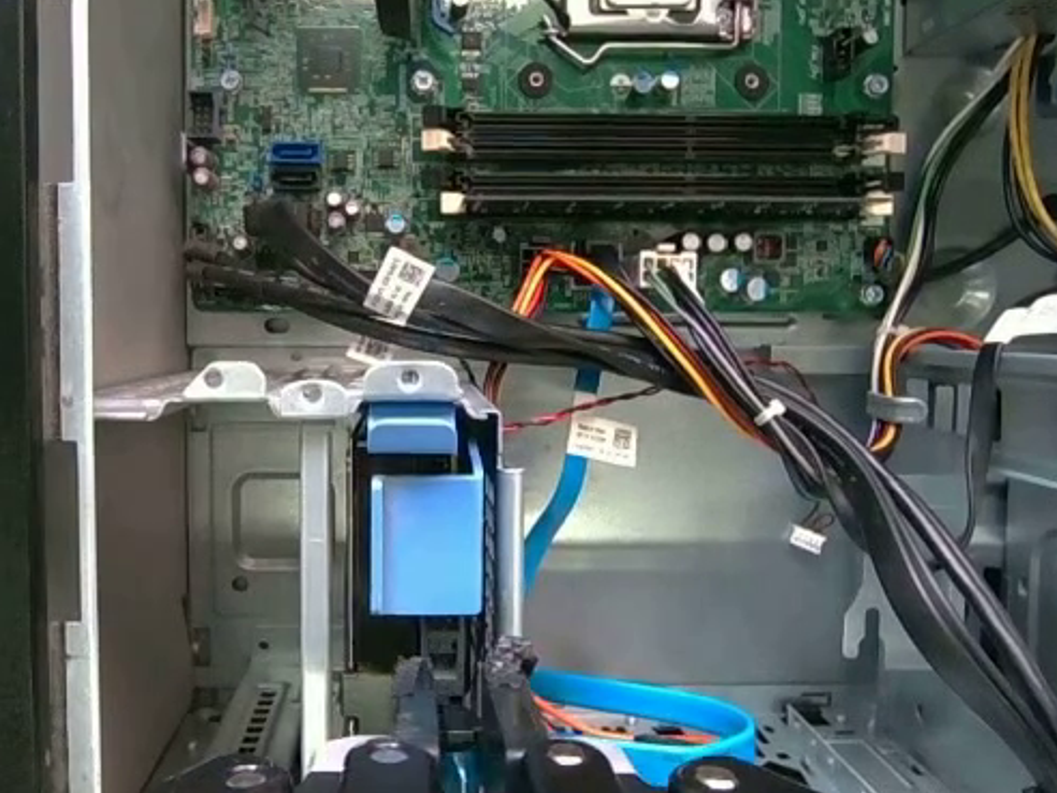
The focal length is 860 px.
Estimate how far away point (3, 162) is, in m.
0.138
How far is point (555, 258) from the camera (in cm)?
26.6
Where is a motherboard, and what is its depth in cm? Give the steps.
Position in the image: (488, 50)
Endpoints: (187, 76), (892, 76)
Size in the image = 892 - 187 = 705 px
Actual size ≈ 24.3 cm
Depth = focal length * actual size / size in the image = 860 * 24.3 / 705 = 29.6 cm
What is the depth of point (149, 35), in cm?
25.6
